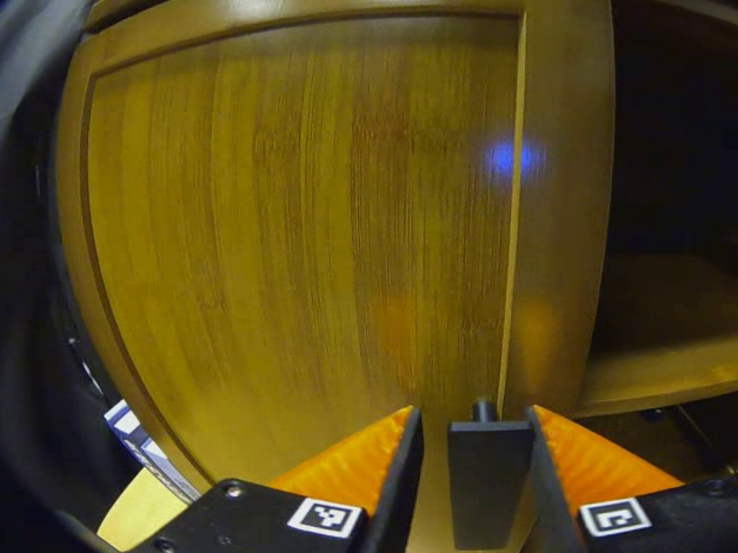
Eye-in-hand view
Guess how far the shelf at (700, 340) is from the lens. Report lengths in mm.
about 171 millimetres
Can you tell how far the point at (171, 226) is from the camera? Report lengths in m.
about 0.148 metres
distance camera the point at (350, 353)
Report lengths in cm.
about 15.3 centimetres
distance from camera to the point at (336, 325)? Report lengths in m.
about 0.148 metres
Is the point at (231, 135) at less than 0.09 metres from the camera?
no
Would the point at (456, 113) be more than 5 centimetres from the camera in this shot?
yes
